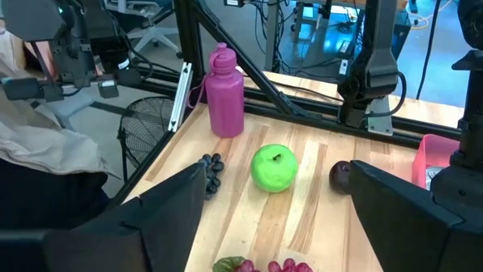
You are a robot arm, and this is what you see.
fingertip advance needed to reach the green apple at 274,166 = 28.4 cm
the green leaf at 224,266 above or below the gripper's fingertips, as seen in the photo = below
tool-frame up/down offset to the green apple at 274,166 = 14.7 cm down
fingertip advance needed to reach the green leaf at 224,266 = 16.0 cm
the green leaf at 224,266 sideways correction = 5.5 cm left
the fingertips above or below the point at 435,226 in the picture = above
